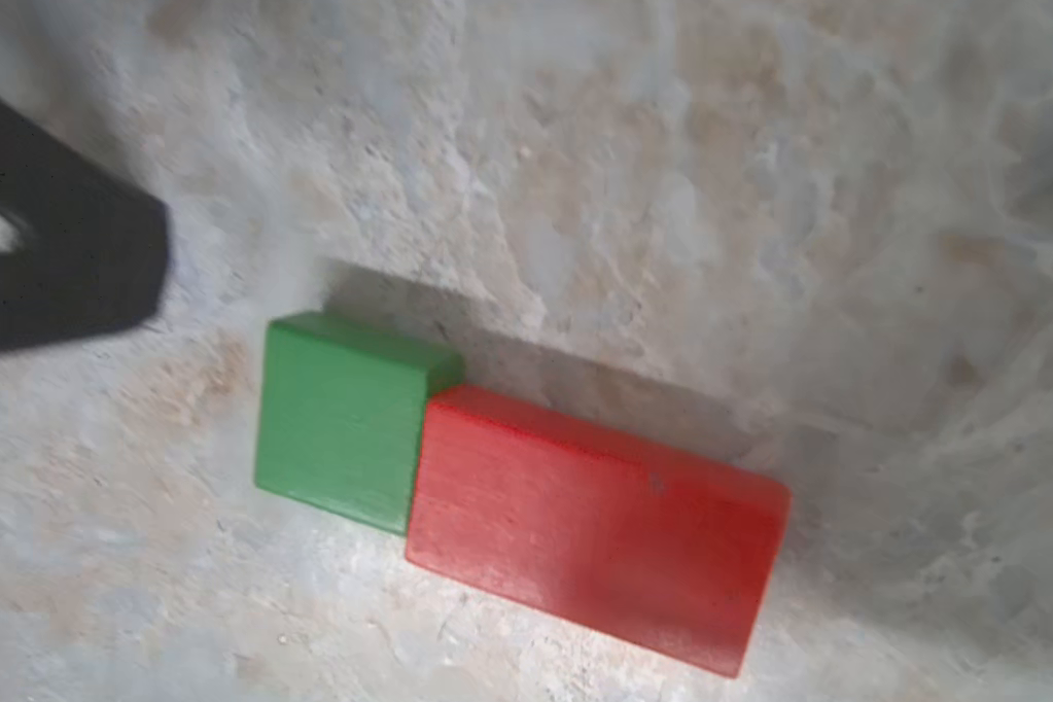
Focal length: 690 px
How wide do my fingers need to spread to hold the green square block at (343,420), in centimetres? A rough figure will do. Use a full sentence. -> From the image, the width of the green square block at (343,420) is estimated at 3cm.
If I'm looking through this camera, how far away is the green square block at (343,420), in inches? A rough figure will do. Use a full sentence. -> From the viewpoint of this photo, the green square block at (343,420) is 5in away.
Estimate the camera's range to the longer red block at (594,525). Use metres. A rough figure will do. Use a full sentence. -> Seen from the camera, the longer red block at (594,525) lies at a depth of 0.11m.
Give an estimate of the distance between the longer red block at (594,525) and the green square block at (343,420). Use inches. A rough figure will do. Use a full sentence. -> The estimated distance from the green square block at (343,420) to the longer red block at (594,525) is 2in.
